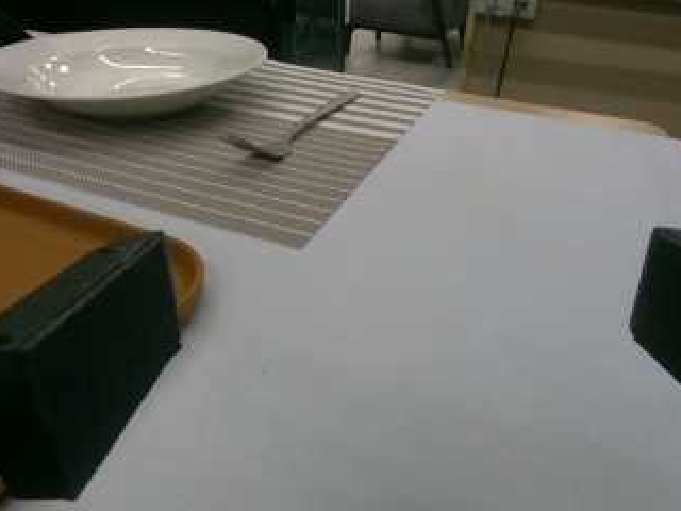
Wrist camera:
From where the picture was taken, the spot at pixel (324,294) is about 20.5 cm away.
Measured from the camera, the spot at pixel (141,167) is 30.2 cm away.
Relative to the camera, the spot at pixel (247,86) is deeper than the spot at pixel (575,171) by 13.5 cm.
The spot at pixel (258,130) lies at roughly 35.3 cm from the camera.
